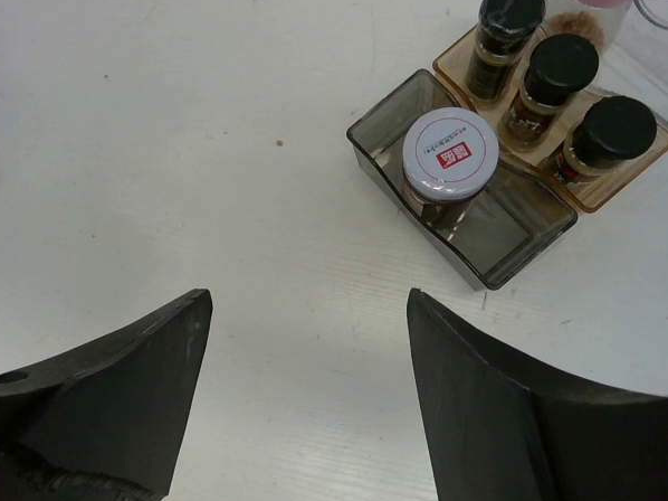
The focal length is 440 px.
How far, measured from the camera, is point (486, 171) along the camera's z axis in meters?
0.278

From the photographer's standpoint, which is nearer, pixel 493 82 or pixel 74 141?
pixel 493 82

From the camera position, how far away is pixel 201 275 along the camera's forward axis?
39.6 cm

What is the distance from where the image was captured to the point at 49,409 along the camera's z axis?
6.4cm

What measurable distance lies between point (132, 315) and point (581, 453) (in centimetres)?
40.9

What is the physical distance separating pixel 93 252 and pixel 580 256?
437 mm

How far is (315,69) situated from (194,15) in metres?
0.148

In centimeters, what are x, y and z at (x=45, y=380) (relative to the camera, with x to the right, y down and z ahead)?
(-4.8, 2.2, 7.2)

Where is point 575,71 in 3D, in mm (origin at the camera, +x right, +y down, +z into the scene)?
(151, -112, 274)

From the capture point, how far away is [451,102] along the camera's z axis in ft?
1.091

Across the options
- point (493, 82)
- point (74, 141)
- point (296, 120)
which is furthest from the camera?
point (74, 141)

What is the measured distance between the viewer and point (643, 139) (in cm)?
25.8

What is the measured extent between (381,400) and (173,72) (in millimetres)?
374

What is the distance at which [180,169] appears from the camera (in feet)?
1.374

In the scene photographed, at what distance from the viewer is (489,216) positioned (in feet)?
1.221

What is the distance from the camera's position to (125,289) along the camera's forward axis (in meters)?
0.404

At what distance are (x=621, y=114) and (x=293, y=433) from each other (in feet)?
1.069

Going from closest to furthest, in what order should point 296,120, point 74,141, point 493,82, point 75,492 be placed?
point 75,492
point 493,82
point 296,120
point 74,141

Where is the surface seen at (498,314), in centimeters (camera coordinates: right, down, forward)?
(13.4, 5.2, 35.6)

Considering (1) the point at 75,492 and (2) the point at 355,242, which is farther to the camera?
(2) the point at 355,242

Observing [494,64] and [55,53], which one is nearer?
[494,64]

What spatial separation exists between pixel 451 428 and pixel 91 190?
1.432ft

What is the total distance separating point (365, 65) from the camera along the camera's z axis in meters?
0.412
